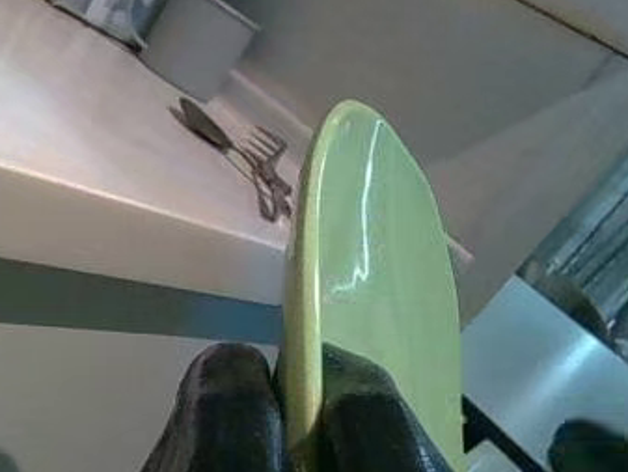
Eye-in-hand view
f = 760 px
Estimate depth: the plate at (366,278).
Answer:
0.19 m
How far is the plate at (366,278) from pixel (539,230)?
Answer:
0.47 m
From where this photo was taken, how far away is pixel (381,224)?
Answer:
0.20 m
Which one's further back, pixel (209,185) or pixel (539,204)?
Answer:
pixel (539,204)
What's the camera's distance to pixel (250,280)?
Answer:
0.39 m
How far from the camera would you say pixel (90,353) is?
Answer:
0.36 m
